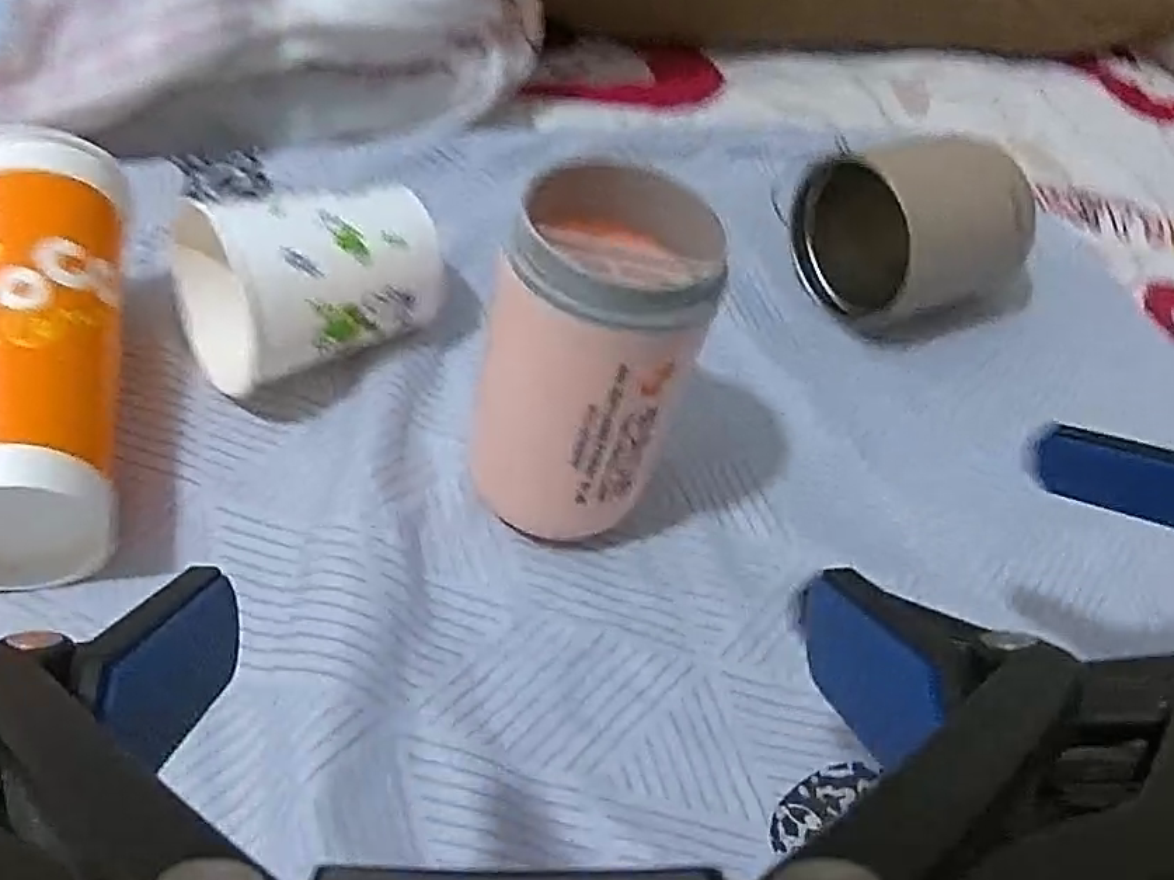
Going by the photo, to move the white paper cup located at (284,287) to where the orange cup located at (18,216) is, would you go right or left?
Answer: Left
is the white paper cup located at (284,287) too wide for a gripper opening of 1.4 inches? Answer yes or no.
Answer: Yes
In the photo, is the orange cup located at (18,216) right or left of the pink cup located at (610,274)?
Answer: Left
Is the pink cup located at (610,274) less wide than 1 inch? Answer yes or no.
Answer: No
